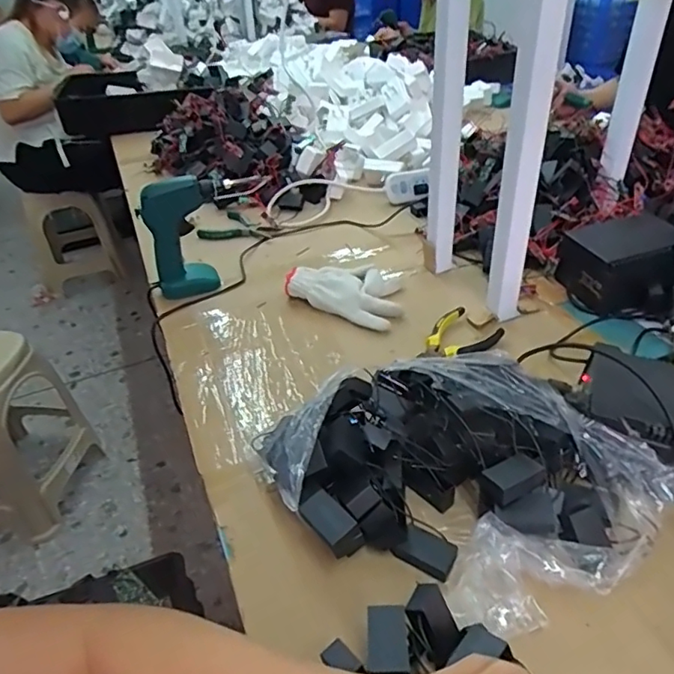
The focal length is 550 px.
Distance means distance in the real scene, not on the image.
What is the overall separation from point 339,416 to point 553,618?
247mm

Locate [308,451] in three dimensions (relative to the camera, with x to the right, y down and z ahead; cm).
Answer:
(-2.6, 10.4, 49.5)

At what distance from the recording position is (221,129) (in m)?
1.225

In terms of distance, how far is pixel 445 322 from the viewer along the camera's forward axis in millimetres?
739

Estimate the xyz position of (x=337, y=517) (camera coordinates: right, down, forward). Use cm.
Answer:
(0.0, 15.2, 45.9)

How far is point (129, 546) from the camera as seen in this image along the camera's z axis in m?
1.361

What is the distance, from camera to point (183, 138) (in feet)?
4.042

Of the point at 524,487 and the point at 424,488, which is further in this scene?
the point at 424,488

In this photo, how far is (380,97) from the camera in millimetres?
1349

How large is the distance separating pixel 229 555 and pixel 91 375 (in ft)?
5.143

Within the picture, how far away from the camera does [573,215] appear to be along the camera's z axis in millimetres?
887

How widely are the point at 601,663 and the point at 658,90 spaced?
58.92 inches

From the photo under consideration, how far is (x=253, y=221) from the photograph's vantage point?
40.91 inches

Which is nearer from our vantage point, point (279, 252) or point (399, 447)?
point (399, 447)

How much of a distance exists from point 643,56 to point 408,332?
1.820ft

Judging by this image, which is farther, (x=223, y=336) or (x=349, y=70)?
(x=349, y=70)

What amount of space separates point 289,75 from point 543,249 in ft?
2.963

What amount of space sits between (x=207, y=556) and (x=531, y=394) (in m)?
1.068

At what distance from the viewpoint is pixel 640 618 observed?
44.1 centimetres

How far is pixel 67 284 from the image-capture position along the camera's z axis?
2.325 metres

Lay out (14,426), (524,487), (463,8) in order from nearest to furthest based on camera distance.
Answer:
(524,487) → (463,8) → (14,426)

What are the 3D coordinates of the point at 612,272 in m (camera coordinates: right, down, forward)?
(0.369, -0.086, 0.730)

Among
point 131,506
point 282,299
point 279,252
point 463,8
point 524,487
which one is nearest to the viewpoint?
point 524,487
